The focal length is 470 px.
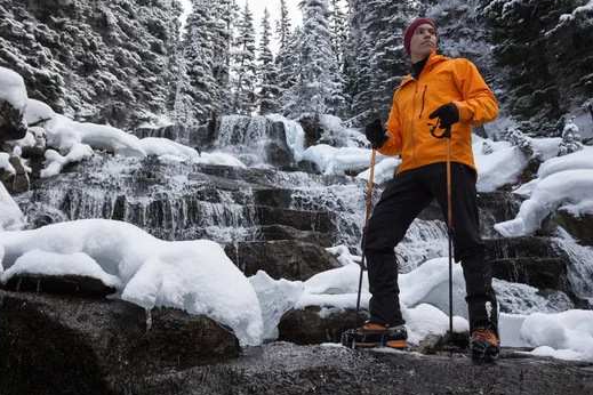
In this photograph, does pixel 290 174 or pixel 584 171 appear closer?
pixel 584 171

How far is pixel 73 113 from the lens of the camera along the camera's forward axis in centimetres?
1961

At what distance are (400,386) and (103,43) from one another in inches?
1026

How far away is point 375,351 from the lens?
315cm

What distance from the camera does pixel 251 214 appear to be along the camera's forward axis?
966 centimetres

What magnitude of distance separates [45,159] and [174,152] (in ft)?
18.6

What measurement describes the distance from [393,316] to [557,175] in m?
9.01

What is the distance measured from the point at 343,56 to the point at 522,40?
2481 centimetres

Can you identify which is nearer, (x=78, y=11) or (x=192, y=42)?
(x=78, y=11)

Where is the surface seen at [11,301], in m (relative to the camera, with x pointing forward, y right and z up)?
(2.86, -1.76, -0.65)

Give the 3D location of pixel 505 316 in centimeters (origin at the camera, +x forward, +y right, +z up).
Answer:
(501, 218, -124)

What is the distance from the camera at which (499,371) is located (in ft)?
9.05

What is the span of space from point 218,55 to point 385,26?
1919 centimetres

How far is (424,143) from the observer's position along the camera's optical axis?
3.38 meters

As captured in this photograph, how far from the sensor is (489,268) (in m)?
3.13

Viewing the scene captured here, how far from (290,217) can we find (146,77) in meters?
23.9

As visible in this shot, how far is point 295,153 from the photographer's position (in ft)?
71.7

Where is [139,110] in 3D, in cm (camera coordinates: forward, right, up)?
(2831, -957, 535)

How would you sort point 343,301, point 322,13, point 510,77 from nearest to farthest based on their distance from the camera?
1. point 343,301
2. point 510,77
3. point 322,13

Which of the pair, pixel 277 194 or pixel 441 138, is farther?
pixel 277 194

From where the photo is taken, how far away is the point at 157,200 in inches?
369

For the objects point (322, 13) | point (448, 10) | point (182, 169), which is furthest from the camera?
point (322, 13)

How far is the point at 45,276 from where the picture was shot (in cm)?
308
